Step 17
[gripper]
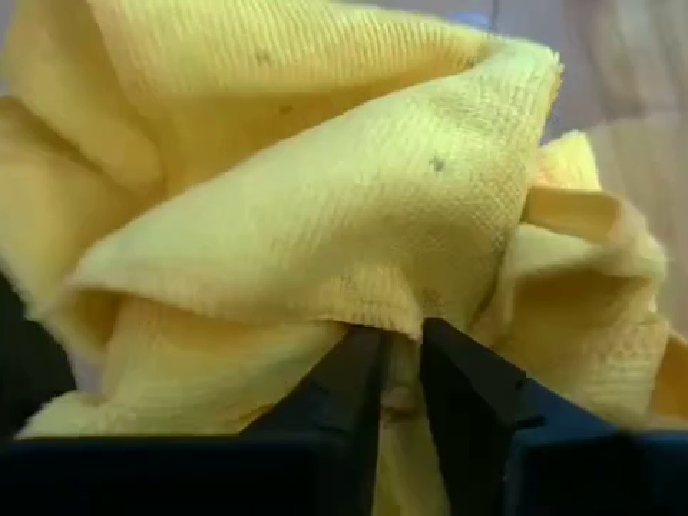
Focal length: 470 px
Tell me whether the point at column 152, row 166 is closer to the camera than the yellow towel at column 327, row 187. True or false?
False.
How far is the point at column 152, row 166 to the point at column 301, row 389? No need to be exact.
~3 inches.
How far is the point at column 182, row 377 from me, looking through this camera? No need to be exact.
~4 inches.
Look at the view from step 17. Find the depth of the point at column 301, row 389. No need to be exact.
~3 inches.
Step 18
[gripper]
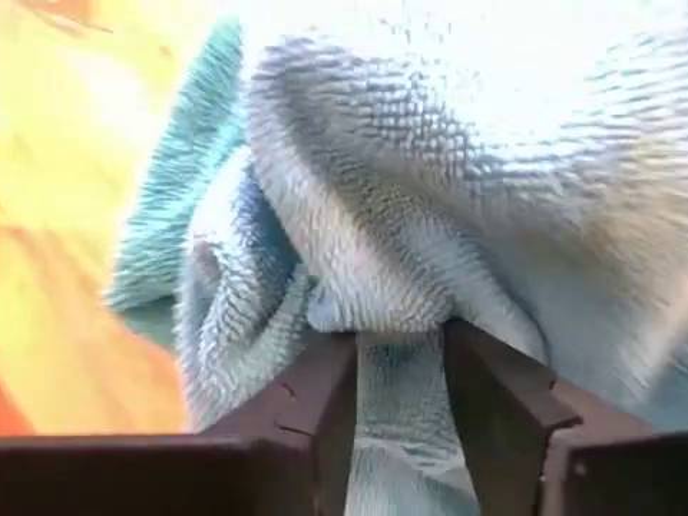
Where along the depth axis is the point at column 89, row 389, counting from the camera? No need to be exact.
~9 inches.
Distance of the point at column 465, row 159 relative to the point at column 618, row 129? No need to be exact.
~1 inch.
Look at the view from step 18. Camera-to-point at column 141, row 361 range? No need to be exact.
~9 inches.
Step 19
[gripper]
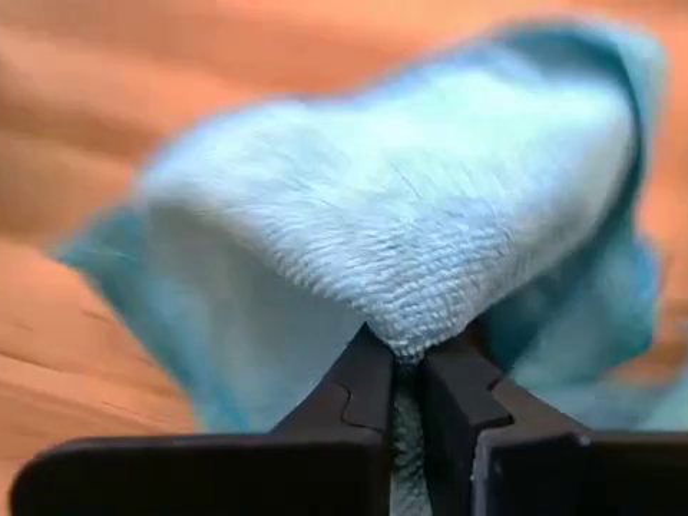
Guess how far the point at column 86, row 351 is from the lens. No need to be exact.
~8 inches.
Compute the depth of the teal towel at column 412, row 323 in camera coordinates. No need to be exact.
~4 inches.
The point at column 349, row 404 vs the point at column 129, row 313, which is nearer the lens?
The point at column 349, row 404.
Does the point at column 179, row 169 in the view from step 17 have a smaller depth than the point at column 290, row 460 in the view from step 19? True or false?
False.
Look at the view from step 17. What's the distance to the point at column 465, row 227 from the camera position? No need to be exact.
~4 inches.
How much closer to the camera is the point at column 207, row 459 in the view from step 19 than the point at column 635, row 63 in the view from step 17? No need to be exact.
4 inches.
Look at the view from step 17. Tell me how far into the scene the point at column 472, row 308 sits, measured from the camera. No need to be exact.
~4 inches.
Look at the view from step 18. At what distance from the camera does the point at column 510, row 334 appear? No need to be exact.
~4 inches.
